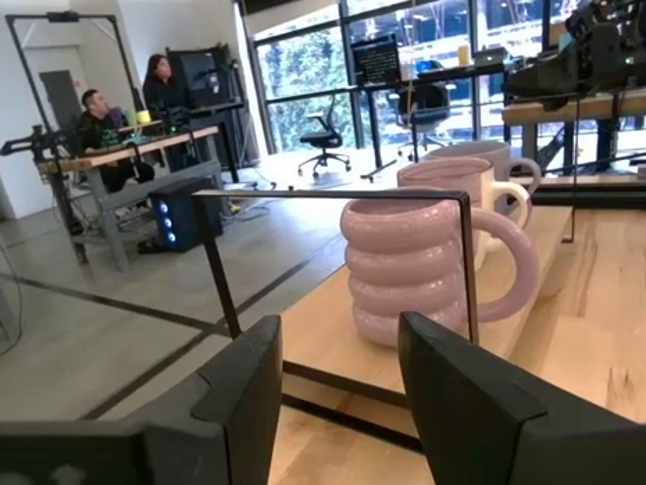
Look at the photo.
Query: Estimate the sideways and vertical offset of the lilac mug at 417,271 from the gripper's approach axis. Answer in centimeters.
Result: Right 7.1 cm; down 5.8 cm
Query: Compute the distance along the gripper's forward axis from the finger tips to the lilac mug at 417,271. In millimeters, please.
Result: 184 mm
